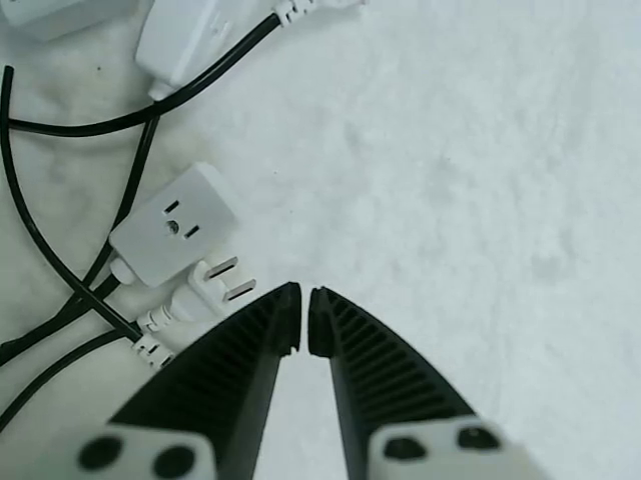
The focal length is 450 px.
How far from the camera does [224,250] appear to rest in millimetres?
194

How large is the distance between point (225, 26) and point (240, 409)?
0.482 ft

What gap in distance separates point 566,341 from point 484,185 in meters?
0.079

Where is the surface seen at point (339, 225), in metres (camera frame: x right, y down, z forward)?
(0.004, -0.006, 0.195)

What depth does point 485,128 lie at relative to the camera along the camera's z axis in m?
0.194

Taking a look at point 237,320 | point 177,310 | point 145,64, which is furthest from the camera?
point 177,310

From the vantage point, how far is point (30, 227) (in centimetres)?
17.8

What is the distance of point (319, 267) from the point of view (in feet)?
0.642

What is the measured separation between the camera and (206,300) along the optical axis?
181 mm

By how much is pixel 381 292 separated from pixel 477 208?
5.5 centimetres

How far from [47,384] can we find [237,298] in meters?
0.090

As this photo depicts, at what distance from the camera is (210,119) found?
19.0 cm

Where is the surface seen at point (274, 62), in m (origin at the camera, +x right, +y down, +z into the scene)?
(-0.023, -0.075, 0.190)

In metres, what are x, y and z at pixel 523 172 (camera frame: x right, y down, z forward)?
(0.084, -0.029, 0.196)

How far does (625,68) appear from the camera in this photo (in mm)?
194

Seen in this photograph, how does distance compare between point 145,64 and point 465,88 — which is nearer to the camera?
point 145,64

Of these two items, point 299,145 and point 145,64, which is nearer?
point 145,64

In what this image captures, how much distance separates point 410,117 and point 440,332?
0.310 feet

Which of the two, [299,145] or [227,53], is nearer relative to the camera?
[227,53]

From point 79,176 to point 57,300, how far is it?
54mm

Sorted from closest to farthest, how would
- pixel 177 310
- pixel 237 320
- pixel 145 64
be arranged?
pixel 237 320 → pixel 145 64 → pixel 177 310

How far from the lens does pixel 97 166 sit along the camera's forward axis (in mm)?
190

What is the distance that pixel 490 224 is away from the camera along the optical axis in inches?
7.75
